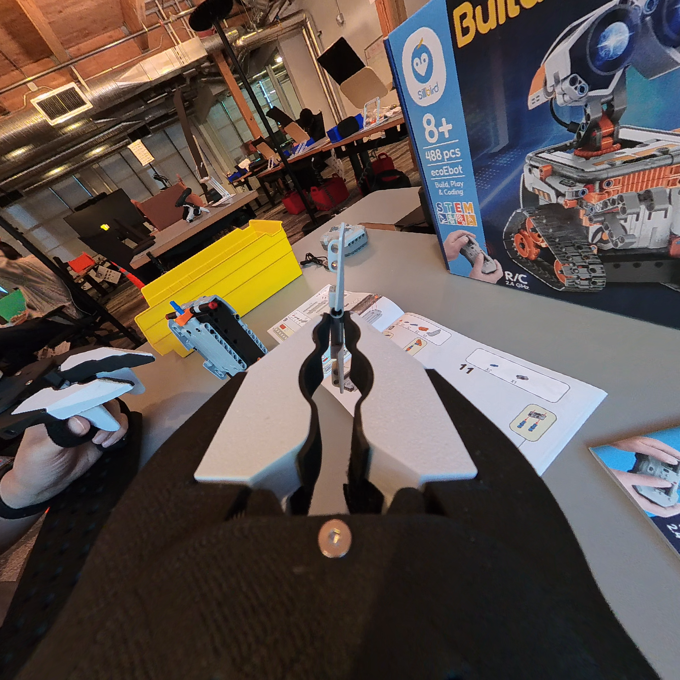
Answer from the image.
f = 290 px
**Judging by depth only, is the spot at pixel (16, 153) nearer to the viewer than the spot at pixel (379, 194)?**
No.

**distance camera the spot at pixel (476, 373)
Give it in centimetres. Tell me briefly.**
Depth: 22.8 cm.

**Which sits further from the lens, the spot at pixel (295, 153) or the spot at pixel (556, 94)? Answer in a sentence.**
The spot at pixel (295, 153) is more distant.

**how far is it the spot at pixel (16, 153) to the spot at pixel (629, 470)
Give it in centimetres. Tell me briefly.**
Around 753.6 cm, point to point.

**Is the spot at pixel (642, 666) less than 3 cm out from the lens?**
No.

**Estimate depth: the spot at pixel (629, 470). Give it in centimetres. Tell me briefly.**
About 14.5 cm from the camera.

**I want to know how far the spot at pixel (642, 666) is from the spot at pixel (379, 194). Give it in centimetres. Tell me briefly.**
approx 82.0 cm

